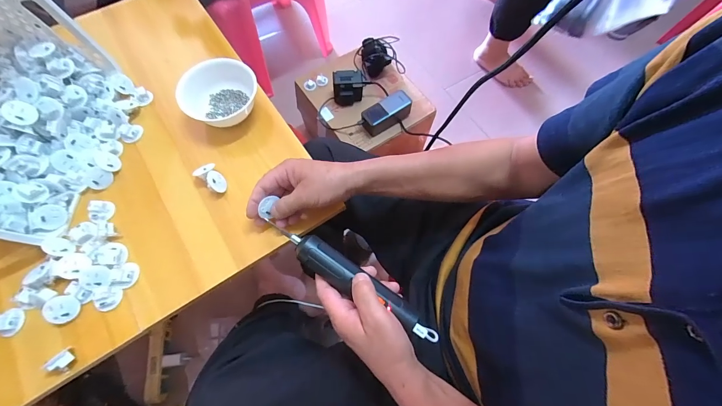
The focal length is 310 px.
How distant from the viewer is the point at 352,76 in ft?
2.611

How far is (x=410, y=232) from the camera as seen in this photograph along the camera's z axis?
19.96 inches

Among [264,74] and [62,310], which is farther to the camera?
[264,74]

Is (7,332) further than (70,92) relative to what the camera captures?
No

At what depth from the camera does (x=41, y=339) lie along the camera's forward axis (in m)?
0.374

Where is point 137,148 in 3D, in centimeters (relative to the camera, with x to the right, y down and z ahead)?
(-35.0, -8.5, 48.6)

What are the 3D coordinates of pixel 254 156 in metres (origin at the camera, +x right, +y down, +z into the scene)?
(-0.167, -0.072, 0.488)

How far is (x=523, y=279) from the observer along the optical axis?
11.91 inches

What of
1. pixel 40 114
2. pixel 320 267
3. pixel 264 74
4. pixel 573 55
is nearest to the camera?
pixel 320 267

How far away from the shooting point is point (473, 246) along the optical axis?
1.357 feet

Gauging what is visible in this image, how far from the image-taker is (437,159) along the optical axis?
0.403m

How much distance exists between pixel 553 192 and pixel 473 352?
19.7cm

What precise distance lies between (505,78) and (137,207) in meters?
1.195

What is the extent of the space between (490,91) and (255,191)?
1028mm

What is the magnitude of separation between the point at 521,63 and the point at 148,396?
1.520 meters

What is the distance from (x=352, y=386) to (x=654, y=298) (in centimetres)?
35.1

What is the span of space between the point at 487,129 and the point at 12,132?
1.205 m

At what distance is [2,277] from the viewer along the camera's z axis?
0.403 metres

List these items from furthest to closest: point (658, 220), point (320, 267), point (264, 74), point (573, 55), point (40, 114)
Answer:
point (573, 55) → point (264, 74) → point (40, 114) → point (320, 267) → point (658, 220)

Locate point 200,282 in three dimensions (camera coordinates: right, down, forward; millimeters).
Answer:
(-210, 104, 406)

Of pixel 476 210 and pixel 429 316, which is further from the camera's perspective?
pixel 476 210

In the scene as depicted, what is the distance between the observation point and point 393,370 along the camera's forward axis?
1.004 ft

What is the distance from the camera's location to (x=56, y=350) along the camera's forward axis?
371 millimetres
